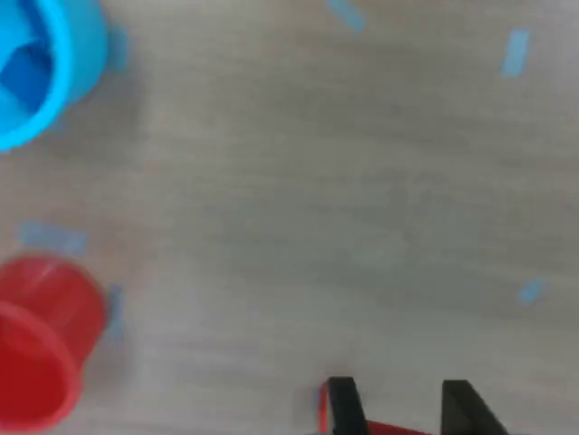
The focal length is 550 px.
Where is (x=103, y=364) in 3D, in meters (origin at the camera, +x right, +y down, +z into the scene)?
(-0.132, 0.104, 0.397)

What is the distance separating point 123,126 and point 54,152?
47 mm

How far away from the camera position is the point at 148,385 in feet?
1.32

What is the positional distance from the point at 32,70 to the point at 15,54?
0.01m

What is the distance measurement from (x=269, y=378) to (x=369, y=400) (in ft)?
0.24

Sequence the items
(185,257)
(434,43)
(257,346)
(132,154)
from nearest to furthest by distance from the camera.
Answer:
(434,43) → (132,154) → (185,257) → (257,346)

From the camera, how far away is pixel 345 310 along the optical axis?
0.37m

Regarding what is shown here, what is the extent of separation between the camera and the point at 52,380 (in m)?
0.36

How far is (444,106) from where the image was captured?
31.4 cm

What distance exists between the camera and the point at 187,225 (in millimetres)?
350

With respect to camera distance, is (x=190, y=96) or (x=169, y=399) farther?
(x=169, y=399)

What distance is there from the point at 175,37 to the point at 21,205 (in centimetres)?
14.5

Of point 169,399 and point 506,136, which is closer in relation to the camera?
point 506,136

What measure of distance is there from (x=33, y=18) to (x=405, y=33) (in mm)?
199

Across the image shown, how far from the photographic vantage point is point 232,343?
0.39 m

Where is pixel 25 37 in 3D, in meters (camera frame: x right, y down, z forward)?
(-0.142, -0.097, 0.304)

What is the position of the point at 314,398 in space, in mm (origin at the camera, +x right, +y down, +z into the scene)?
(18, 130, 401)

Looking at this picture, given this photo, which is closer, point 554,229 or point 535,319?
point 554,229

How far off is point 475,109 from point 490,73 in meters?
0.02

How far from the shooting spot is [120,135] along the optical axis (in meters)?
0.33

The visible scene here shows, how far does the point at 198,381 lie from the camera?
15.73 inches

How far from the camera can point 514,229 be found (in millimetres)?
342

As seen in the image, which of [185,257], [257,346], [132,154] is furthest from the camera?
[257,346]
